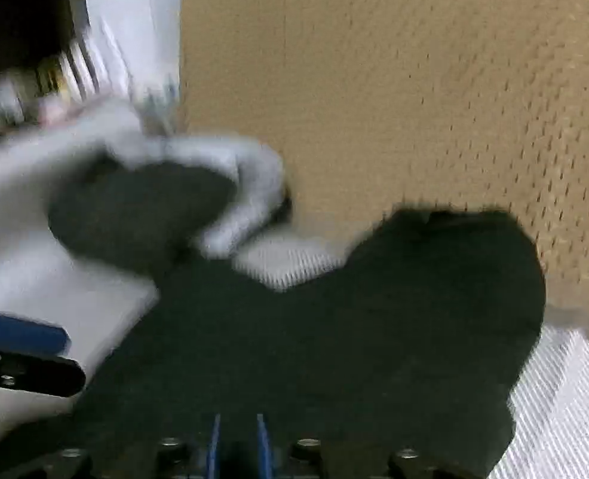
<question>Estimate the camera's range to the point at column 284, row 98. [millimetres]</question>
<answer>Roughly 479 millimetres from the viewpoint.</answer>
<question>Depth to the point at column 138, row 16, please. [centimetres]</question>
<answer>Roughly 66.5 centimetres from the viewpoint.</answer>
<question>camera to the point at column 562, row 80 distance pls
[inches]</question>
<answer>I'd estimate 11.1 inches.</answer>
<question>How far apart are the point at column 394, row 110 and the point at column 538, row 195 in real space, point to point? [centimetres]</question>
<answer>It's about 14.9 centimetres.</answer>
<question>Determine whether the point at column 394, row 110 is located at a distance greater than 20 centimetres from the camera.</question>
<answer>yes</answer>
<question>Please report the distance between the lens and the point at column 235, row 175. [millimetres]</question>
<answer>The point at column 235, row 175 sits about 452 millimetres away.</answer>
